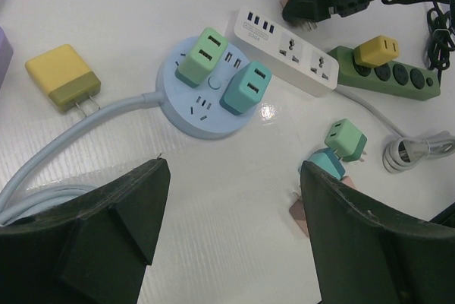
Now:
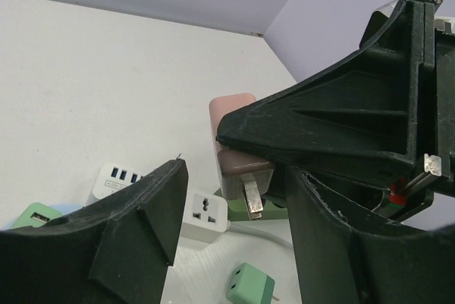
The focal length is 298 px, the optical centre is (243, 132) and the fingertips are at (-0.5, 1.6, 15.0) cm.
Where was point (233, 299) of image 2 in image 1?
[331, 144]
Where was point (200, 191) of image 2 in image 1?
[317, 49]
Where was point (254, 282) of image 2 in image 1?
[351, 135]
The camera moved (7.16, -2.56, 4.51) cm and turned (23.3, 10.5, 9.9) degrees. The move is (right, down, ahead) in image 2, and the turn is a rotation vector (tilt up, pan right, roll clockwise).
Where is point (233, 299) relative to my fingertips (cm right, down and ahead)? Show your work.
In image 1: (331, 144)
Lens distortion: small
With the camera's turn undone = (331, 144) rotated by (-23.3, -10.5, -9.9) degrees = (291, 259)
Shift in x = 291 - 233 = 58 px
Pixels from centre = 291 - 243 = 48 px
Depth = (focal length * move right - pixels from centre * move ahead) / shift = (298 * 7.16 - 48 * 4.51) / 58 = (2133.68 - 216.48) / 58 = 1917.2 / 58 = 33.1 cm
Right of the camera ~ -1.2 cm
Down from the camera ~ 18.7 cm
From the fingertips = (right, down, depth) - fingertips = (-1.2, 18.7, 33.1) - (-0.5, 1.6, 15.0) = (-0.7, 17.1, 18.1) cm
Would the fingertips close on that exact spot? no
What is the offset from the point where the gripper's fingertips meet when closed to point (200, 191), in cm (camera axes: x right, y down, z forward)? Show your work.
In image 1: (317, 49)
Lens distortion: small
With the camera's turn undone = (317, 49) rotated by (-23.3, -10.5, -9.9) degrees = (255, 167)
Shift in x = 255 - 200 = 55 px
Pixels from centre = 255 - 243 = 12 px
Depth = (focal length * move right - pixels from centre * move ahead) / shift = (298 * 7.16 - 12 * 4.51) / 55 = (2133.68 - 54.12) / 55 = 2079.56 / 55 = 37.8 cm
Right of the camera = (x - centre x) * depth / focal length = (200 - 243) * 37.8 / 298 = -5.5 cm
Down from the camera = (y - centre y) * depth / focal length = (191 - 132) * 37.8 / 298 = 7.5 cm
From the fingertips = (right, down, depth) - fingertips = (-5.5, 7.5, 37.8) - (-0.5, 1.6, 15.0) = (-5.0, 5.9, 22.8) cm
Would the fingertips close on that exact spot? no
